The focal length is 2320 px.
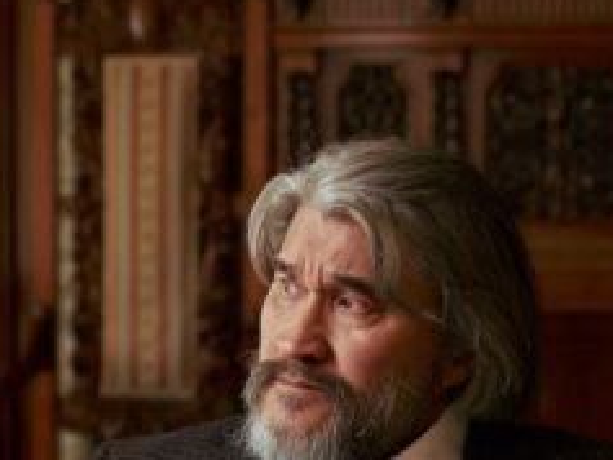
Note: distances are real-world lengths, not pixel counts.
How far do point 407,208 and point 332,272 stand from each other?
0.31ft

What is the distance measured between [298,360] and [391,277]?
0.12 meters

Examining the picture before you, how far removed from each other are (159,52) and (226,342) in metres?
0.73

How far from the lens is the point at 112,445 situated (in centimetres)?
234

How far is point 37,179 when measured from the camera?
5.92m

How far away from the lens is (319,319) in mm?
2219

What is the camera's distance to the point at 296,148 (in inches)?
219

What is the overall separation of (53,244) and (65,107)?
1.14 ft

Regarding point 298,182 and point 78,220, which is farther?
point 78,220

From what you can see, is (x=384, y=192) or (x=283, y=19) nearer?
(x=384, y=192)

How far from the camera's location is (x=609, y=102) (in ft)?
17.9

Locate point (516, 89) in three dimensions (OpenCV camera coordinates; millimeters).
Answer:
(490, -329, 5483)

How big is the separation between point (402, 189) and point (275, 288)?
16cm

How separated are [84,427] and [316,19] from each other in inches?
46.6

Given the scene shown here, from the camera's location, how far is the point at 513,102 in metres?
5.49

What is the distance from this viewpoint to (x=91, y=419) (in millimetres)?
5813

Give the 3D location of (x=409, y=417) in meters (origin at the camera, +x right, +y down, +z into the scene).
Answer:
(0.10, 0.18, 2.23)

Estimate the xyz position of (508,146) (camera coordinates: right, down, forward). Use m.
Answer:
(0.47, -0.20, 5.49)

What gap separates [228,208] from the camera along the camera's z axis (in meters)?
5.72

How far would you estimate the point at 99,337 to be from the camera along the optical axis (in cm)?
583
